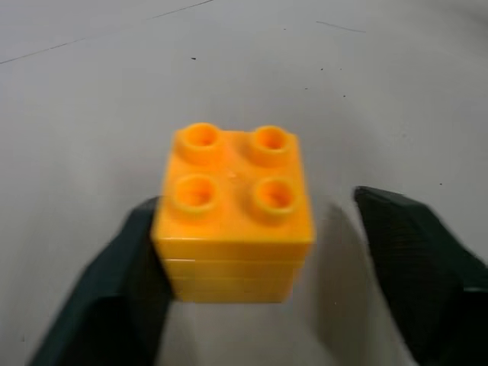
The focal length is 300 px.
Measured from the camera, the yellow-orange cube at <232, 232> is 6 centimeters away.
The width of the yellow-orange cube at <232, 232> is 3 centimeters.
